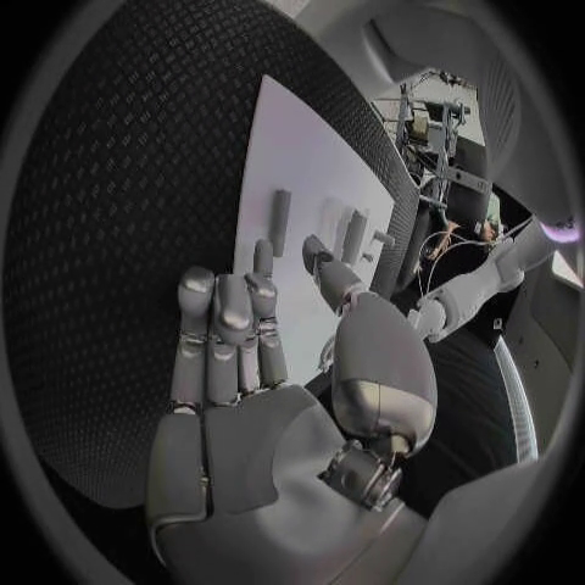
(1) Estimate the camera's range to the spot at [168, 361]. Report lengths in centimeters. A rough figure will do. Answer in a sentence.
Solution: The distance between the lens and the spot at [168, 361] is 14 centimeters.
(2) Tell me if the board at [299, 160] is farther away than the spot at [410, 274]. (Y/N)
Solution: N
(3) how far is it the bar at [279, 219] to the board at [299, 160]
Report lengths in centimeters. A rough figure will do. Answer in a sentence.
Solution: The distance from the bar at [279, 219] to the board at [299, 160] is 6 centimeters.
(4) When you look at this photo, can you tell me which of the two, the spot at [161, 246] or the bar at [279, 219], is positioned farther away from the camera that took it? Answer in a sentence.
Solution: Between the spot at [161, 246] and the bar at [279, 219], the more distant from the lens is the bar at [279, 219].
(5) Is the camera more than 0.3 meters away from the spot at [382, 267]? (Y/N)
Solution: Y
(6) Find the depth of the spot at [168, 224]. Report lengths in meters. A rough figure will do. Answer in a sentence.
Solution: From the lens, the spot at [168, 224] is about 0.10 meters away.
